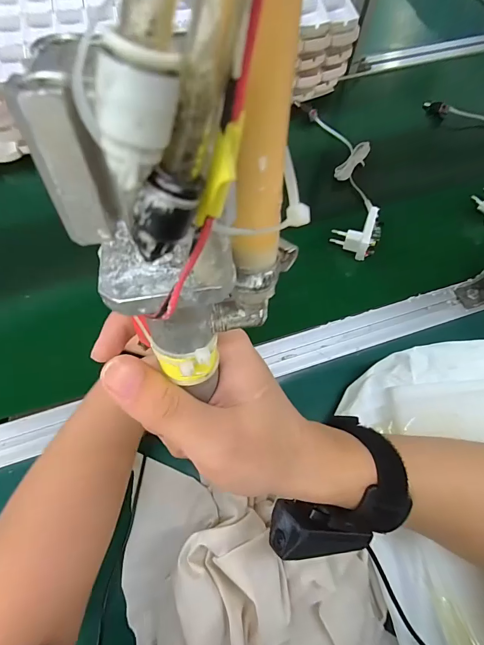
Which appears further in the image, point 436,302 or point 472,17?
point 472,17

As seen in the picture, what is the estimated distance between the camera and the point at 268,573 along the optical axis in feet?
0.852

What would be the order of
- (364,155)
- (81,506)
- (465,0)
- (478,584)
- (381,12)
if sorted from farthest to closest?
(381,12)
(465,0)
(364,155)
(478,584)
(81,506)

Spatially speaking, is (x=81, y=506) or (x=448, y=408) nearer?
(x=81, y=506)

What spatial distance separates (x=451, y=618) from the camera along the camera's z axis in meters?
0.267

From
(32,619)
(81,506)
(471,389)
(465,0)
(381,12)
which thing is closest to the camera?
(32,619)

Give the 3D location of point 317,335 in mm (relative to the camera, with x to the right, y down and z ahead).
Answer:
(85, 15, 395)

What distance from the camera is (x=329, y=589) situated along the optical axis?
26.6cm

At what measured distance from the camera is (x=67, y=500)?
0.231m

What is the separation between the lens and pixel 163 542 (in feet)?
1.002

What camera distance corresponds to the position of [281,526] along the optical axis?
0.226 m

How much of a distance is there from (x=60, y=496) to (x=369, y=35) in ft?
3.679

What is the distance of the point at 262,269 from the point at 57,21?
574mm

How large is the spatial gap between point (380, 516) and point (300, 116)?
568 mm

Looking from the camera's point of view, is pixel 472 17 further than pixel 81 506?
Yes

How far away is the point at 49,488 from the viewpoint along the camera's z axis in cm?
22.6

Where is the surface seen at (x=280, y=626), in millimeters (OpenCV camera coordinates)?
(26, 207, 241)

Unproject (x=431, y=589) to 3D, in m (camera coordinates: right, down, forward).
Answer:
(0.155, 0.218, 0.289)

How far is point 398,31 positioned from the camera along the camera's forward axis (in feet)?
2.700

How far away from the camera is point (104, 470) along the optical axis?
0.822 feet

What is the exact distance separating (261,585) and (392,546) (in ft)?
0.393

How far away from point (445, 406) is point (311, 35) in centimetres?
50.9

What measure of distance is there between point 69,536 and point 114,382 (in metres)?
0.155
